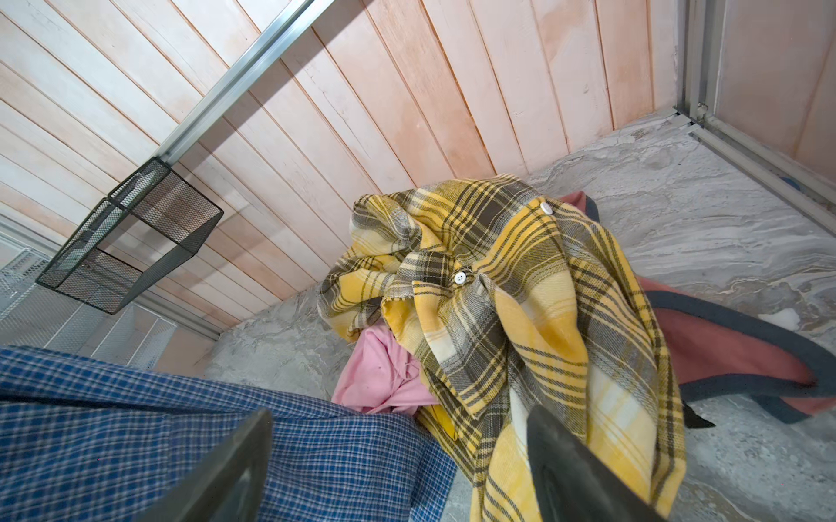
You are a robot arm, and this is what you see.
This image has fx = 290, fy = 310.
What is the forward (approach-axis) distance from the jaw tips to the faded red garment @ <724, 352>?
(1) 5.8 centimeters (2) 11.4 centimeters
2
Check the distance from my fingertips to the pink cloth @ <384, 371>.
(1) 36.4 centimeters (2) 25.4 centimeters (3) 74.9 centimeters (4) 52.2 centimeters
2
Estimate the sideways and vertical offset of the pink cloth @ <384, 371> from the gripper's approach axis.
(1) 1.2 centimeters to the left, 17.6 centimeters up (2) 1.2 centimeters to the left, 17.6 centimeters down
2
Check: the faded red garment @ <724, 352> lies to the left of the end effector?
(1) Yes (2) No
2
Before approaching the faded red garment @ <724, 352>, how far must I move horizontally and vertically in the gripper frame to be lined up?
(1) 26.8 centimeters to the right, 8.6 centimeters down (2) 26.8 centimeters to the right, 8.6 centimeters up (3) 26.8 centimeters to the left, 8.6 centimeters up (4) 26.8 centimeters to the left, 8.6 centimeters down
1
